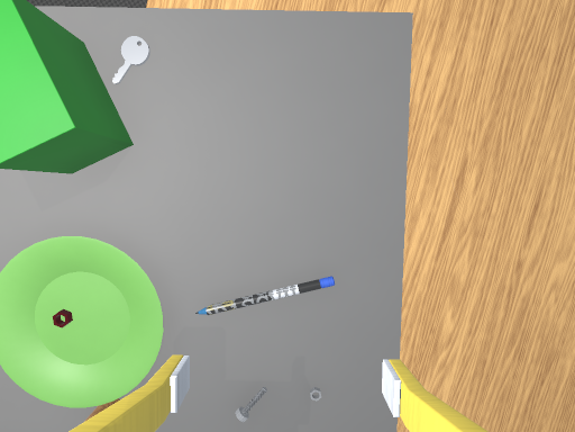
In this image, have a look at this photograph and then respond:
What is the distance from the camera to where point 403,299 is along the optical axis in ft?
1.06

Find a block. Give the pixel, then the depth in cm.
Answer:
[52, 97], 22.3 cm

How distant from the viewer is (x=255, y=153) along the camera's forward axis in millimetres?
312

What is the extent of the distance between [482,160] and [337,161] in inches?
5.00

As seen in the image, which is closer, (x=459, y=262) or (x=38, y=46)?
(x=38, y=46)

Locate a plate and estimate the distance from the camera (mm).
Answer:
[97,330], 318 mm

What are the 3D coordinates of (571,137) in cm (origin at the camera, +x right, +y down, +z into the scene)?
(24.8, -6.8, 31.3)

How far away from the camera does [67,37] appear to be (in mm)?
275

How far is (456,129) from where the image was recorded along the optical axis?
312 millimetres

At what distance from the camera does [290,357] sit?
326mm

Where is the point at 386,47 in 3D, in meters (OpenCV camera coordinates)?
(0.085, -0.143, 0.306)

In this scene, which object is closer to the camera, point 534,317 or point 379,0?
point 379,0

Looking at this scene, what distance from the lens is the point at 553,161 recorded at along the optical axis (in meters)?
0.31

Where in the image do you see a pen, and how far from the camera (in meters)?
[267, 296], 0.313 meters

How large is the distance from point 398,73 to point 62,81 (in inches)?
10.06

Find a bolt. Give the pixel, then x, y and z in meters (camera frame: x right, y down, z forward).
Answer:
(244,412), at (-0.039, 0.176, 0.321)

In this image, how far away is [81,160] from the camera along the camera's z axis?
28.9 cm

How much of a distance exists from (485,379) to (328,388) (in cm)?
14.5

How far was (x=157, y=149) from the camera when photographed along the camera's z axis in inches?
12.25

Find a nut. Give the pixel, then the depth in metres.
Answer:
[313,390], 0.323 metres

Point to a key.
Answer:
(131,55)

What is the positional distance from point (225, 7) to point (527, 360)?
0.41m

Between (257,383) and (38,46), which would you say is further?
(257,383)
